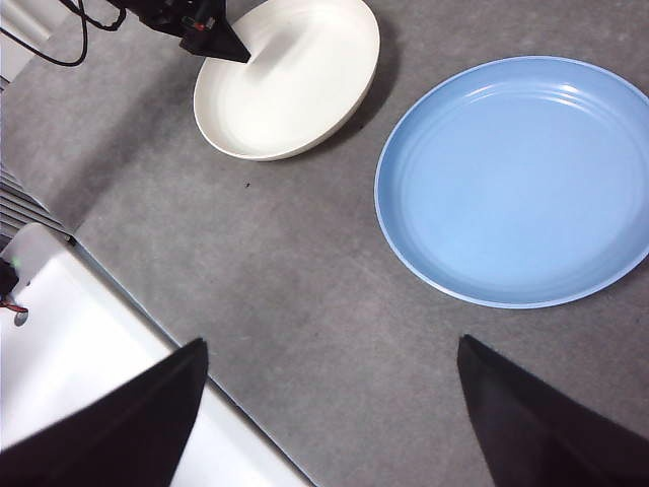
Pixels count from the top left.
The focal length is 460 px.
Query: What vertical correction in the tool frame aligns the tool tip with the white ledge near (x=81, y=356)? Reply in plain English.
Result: Should be 186 millimetres down.
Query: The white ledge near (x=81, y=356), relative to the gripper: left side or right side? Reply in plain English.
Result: Left for the white ledge near (x=81, y=356).
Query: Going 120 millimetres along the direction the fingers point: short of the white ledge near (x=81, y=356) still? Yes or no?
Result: yes
